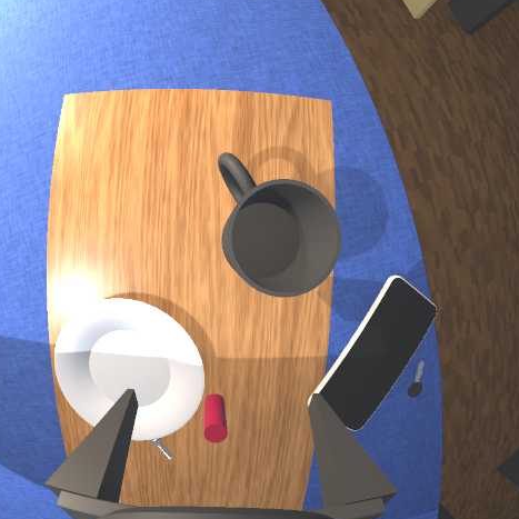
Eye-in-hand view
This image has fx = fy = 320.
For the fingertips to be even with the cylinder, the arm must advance 7 centimetres.
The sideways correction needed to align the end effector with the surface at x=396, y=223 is 17 centimetres to the right.
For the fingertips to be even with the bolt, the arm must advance 8 centimetres.
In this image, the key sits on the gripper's right.
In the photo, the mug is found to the right of the gripper.
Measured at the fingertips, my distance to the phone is 22 centimetres.
